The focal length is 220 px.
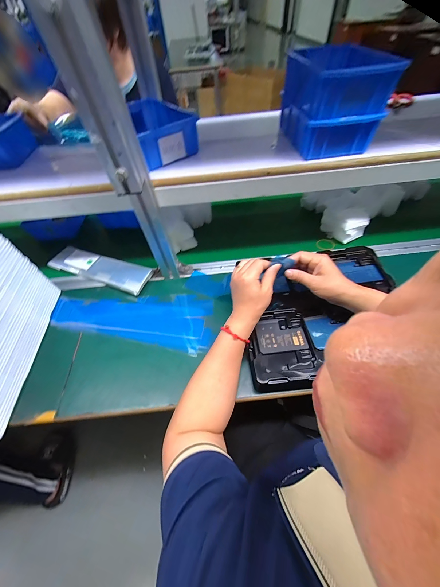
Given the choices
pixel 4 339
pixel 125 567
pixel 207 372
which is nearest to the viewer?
pixel 207 372

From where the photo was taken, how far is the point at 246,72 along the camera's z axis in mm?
1753

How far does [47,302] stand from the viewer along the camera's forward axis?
52.7 cm

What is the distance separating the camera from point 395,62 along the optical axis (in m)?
0.325

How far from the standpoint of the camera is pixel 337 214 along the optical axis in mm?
599

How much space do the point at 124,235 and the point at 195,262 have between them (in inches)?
12.11

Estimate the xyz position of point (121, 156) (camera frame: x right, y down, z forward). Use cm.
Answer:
(-13.5, -18.8, 30.9)

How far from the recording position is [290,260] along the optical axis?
16.28 inches

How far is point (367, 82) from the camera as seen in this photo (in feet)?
1.115

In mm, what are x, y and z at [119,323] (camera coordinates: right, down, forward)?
(-227, 68, 505)

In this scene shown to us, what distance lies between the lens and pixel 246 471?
1.450 feet

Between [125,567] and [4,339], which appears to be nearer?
[4,339]

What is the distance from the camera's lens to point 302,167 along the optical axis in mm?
421

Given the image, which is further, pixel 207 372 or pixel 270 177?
pixel 270 177

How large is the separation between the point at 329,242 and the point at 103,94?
571 mm

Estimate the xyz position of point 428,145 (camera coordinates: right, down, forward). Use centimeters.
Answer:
(39.7, -28.2, 42.8)

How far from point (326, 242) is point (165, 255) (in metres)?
0.434

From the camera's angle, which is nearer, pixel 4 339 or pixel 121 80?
pixel 4 339

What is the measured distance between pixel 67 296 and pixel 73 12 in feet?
1.665

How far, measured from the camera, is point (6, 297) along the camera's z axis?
42.8 centimetres

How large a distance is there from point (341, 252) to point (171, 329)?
43.0 cm

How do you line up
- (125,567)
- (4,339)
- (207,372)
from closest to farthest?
(207,372) → (4,339) → (125,567)

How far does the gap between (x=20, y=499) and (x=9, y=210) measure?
0.956 m
